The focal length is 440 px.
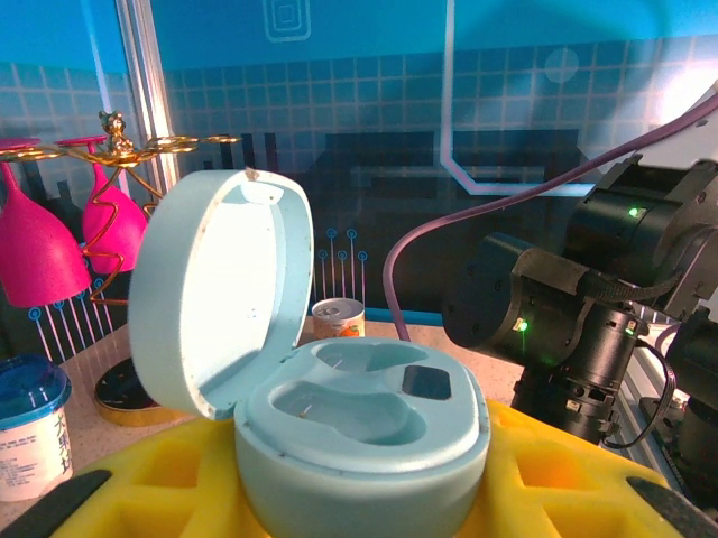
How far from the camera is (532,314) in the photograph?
234mm

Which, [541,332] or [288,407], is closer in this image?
[288,407]

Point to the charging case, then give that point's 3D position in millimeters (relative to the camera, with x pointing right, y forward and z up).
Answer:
(337, 415), at (-3, 66, -22)

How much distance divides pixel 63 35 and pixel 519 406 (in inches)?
29.10

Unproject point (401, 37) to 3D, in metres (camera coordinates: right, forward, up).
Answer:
(0.061, 0.631, 0.336)

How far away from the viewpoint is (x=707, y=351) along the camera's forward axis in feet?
1.139

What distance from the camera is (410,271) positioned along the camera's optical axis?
747mm

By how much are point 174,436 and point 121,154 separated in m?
0.468

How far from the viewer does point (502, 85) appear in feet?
2.029

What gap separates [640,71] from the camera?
57.4cm

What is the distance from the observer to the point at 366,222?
0.736 meters

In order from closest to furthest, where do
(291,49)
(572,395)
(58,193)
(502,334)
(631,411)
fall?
1. (502,334)
2. (572,395)
3. (631,411)
4. (58,193)
5. (291,49)

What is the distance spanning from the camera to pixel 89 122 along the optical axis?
652 millimetres

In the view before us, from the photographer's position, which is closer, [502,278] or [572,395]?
[502,278]

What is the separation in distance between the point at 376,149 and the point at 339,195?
99mm

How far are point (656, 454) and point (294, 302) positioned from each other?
474 mm

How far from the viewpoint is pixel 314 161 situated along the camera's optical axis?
725 mm

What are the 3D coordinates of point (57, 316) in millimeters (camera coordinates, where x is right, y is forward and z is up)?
(-433, 622, -69)
